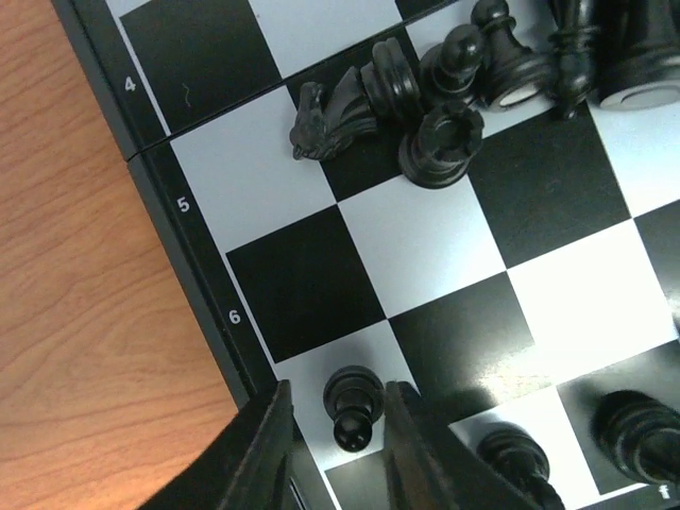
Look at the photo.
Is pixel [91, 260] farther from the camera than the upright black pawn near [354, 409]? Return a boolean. True
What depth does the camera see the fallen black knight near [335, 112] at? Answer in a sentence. The distance between the camera and the fallen black knight near [335, 112] comes out to 9.1 centimeters.
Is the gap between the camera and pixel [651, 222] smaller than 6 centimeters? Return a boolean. False
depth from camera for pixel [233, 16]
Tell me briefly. Pixel [233, 16] sits 10.0 centimeters from the camera.
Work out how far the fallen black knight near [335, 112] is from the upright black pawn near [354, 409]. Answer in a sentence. Taking depth into account, the fallen black knight near [335, 112] and the upright black pawn near [354, 409] are 6.6 centimeters apart.
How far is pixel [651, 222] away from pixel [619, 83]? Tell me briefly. The 3D distance between pixel [651, 222] and pixel [619, 83] comes to 3.5 centimeters.
